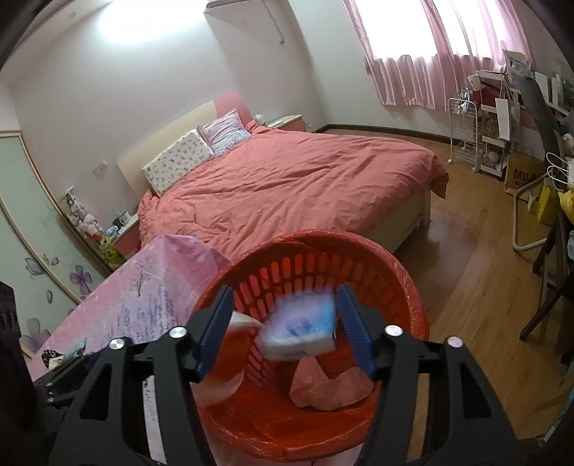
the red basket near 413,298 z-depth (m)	0.17
